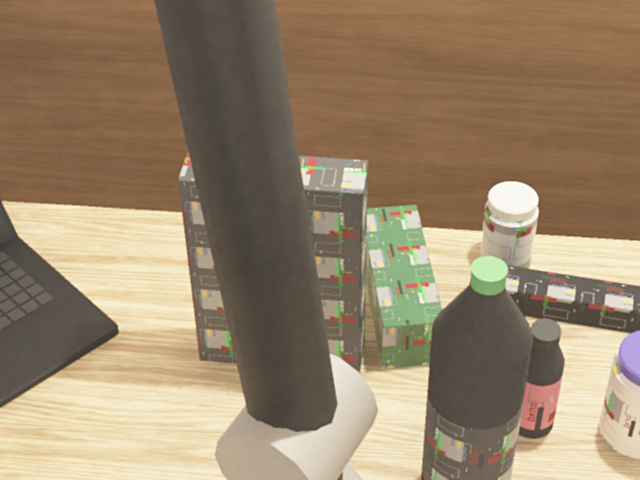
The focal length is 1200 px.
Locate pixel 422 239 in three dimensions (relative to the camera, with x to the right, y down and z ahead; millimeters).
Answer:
(118, -1, 1382)

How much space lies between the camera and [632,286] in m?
1.362

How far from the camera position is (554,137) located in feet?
5.748

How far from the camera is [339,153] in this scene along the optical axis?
181.5cm

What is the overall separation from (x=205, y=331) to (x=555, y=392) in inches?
14.88

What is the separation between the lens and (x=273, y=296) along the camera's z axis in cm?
92.2

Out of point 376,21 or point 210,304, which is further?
point 376,21

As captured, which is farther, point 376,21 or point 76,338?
point 376,21

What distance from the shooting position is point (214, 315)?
4.216ft

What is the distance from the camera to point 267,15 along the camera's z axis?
792 mm

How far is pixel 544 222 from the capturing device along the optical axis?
186.3 centimetres

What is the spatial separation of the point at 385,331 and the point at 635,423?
0.274m

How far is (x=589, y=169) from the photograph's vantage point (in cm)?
178.4

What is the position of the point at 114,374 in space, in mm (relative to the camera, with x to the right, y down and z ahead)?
(-227, 149, 1325)

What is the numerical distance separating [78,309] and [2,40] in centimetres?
54.7

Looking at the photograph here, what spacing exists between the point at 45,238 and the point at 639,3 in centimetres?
83.1

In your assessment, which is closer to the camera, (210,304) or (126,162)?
(210,304)

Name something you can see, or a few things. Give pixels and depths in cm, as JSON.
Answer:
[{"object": "box", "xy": [400, 286], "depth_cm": 132.5}]
